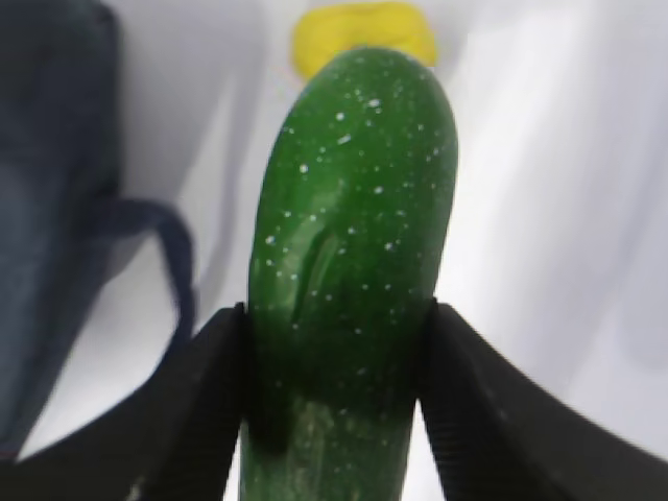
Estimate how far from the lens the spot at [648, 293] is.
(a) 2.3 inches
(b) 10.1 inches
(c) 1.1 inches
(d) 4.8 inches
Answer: (b) 10.1 inches
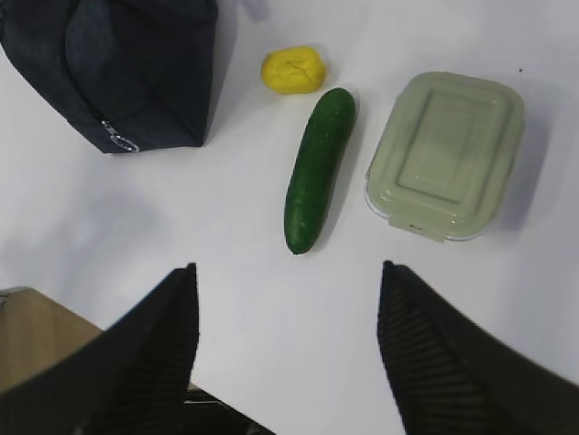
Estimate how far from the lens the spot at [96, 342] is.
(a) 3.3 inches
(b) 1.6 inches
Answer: (a) 3.3 inches
